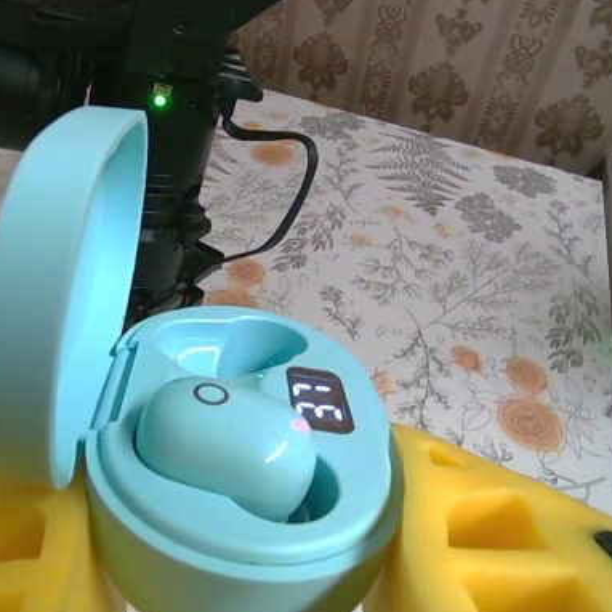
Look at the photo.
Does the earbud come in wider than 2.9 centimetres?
no
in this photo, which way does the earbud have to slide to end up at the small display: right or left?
right
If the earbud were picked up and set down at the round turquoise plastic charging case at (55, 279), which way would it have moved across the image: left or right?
left
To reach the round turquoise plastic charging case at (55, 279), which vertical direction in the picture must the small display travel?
up
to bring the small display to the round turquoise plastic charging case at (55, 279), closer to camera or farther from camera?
closer
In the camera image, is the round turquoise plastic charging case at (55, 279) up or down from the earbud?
up
